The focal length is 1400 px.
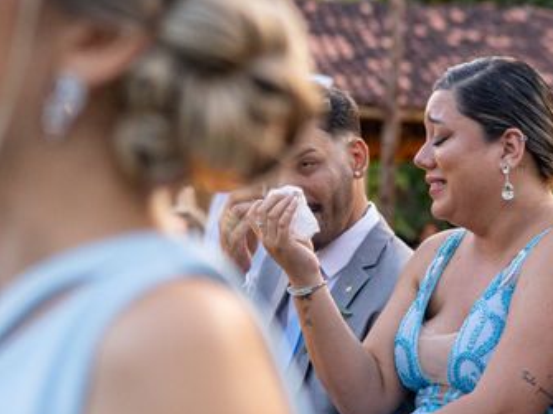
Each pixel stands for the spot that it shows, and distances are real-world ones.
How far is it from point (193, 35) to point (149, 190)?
16cm

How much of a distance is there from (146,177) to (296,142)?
6.5 inches

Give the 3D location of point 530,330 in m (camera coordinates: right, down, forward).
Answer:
(0.67, 0.32, 3.63)

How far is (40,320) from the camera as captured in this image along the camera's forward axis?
1.17 meters

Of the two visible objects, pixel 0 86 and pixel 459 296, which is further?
pixel 459 296

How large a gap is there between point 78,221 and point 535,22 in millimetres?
21572

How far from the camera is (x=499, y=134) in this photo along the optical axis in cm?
402

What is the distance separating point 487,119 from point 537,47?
1776 cm

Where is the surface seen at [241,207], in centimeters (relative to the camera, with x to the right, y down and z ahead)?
(-12, 0, 477)

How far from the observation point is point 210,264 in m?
1.17

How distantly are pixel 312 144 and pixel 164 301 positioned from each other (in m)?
3.68

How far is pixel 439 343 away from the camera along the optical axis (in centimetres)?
393

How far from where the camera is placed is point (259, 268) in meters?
4.88

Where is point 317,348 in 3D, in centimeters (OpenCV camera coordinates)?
(12, 41, 408)

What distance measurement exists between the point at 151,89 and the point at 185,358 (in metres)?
0.26

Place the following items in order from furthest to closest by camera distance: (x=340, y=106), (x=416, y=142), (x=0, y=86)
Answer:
(x=416, y=142), (x=340, y=106), (x=0, y=86)

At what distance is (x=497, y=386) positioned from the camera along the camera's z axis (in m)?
3.61

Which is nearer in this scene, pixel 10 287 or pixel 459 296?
pixel 10 287

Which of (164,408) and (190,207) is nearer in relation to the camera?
(164,408)

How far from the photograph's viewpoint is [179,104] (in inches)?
47.1

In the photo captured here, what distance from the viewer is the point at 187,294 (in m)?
1.10

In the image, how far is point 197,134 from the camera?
3.92 ft

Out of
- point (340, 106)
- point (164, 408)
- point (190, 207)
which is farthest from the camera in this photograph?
point (340, 106)
